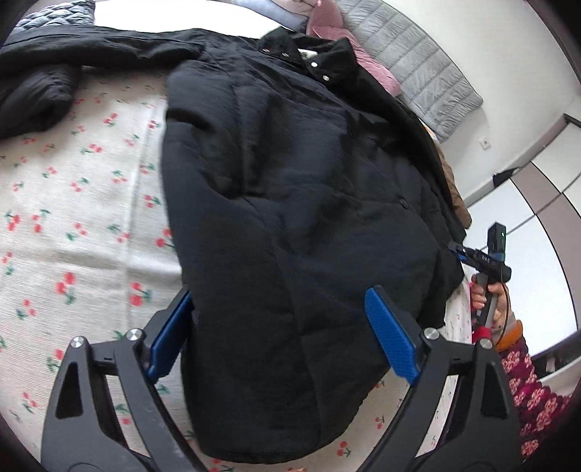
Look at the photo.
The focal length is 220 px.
Give the pixel coordinates of the grey quilted headboard. If it isn't there, say 'N/A'.
(417, 69)
